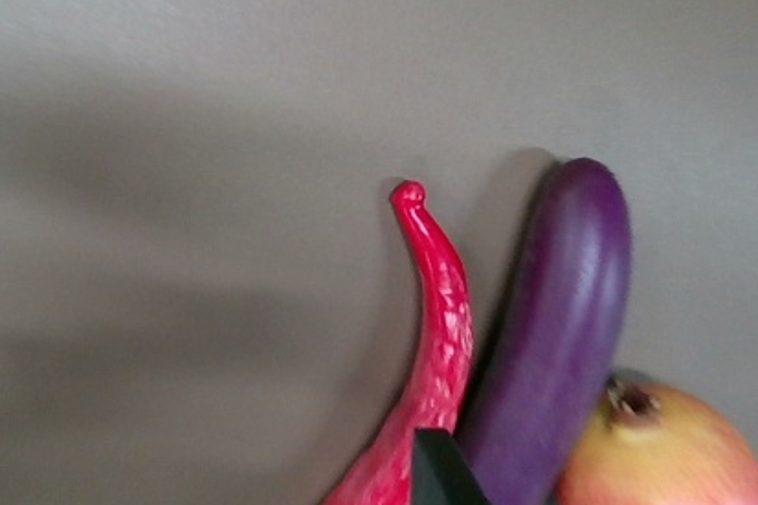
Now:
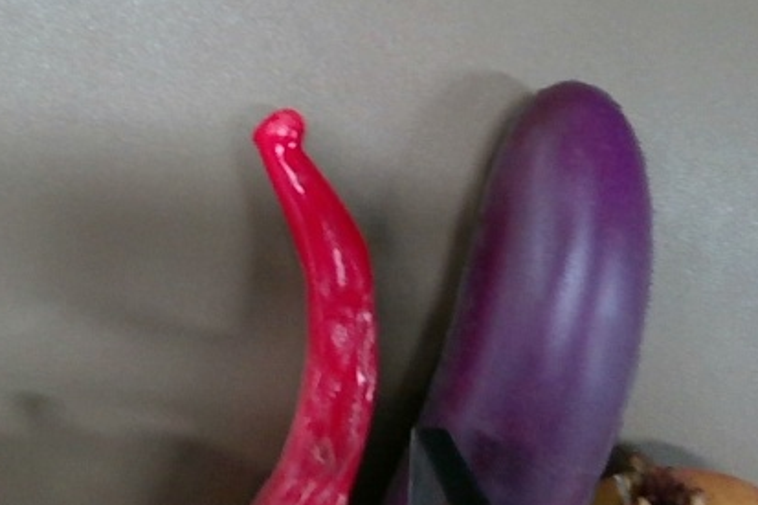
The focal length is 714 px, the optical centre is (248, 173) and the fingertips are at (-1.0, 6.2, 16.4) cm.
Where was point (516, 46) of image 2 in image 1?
[549, 131]
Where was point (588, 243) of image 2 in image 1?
[596, 262]
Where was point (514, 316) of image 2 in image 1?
[552, 305]
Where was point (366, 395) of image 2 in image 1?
[467, 354]
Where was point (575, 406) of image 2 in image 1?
[588, 354]
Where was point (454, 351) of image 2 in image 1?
[514, 323]
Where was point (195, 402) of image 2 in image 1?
[352, 359]
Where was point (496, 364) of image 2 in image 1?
[541, 332]
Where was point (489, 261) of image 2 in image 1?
[537, 272]
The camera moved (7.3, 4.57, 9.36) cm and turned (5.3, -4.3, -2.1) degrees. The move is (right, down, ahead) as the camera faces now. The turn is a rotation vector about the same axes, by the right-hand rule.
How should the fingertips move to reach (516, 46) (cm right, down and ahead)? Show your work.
Same point in image 1: (549, 131)
Lens distortion: small
With the camera's turn undone = (549, 131) rotated by (-5.3, 4.3, 2.1) degrees = (614, 209)
Disparity in y = 209 - 46 = 163 px
Pixels from centre = 209 - 173 = 36 px
Depth = (focal length * move down - pixels from centre * move ahead) / disparity = (714 * 4.57 - 36 * 9.36) / 163 = (3262.98 - 336.96) / 163 = 2926.02 / 163 = 18.0 cm
Right of the camera = (x - centre x) * depth / focal length = (516 - 248) * 18.0 / 714 = 6.8 cm
Down from the camera = (y - centre y) * depth / focal length = (46 - 173) * 18.0 / 714 = -3.2 cm
Offset = (right, down, depth) - fingertips = (6.8, -3.2, 18.0) - (-1.0, 6.2, 16.4) = (7.8, -9.4, 1.6) cm
Between the fingers? no
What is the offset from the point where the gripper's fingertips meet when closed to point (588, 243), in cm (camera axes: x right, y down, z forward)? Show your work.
Same point in image 1: (596, 262)
Lens distortion: small
With the camera's turn undone = (596, 262) rotated by (-5.3, 4.3, 2.1) degrees = (667, 350)
Disparity in y = 350 - 243 = 107 px
Pixels from centre = 350 - 173 = 177 px
Depth = (focal length * move down - pixels from centre * move ahead) / disparity = (714 * 4.57 - 177 * 9.36) / 107 = (3262.98 - 1656.72) / 107 = 1606.26 / 107 = 15.0 cm
Right of the camera = (x - centre x) * depth / focal length = (588 - 248) * 15.0 / 714 = 7.1 cm
Down from the camera = (y - centre y) * depth / focal length = (243 - 173) * 15.0 / 714 = 1.5 cm
Offset = (right, down, depth) - fingertips = (7.1, 1.5, 15.0) - (-1.0, 6.2, 16.4) = (8.1, -4.7, -1.4) cm
Between the fingers? no
